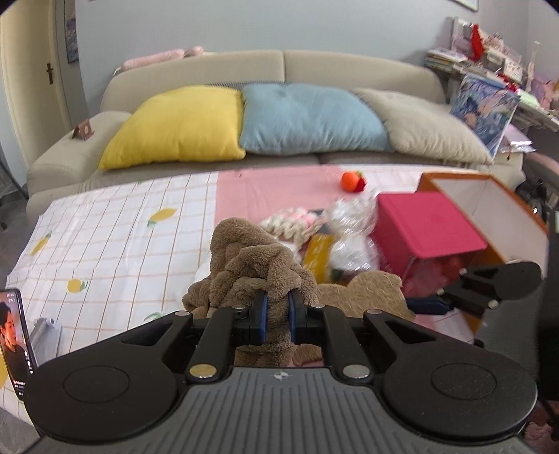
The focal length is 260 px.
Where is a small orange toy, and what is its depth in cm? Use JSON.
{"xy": [353, 182], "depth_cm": 51.3}
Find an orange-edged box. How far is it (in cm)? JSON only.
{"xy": [489, 206], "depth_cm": 41.7}
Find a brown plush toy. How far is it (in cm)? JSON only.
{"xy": [252, 265], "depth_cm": 16.0}
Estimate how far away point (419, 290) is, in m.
0.282
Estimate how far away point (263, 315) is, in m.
0.104
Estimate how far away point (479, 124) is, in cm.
74.2
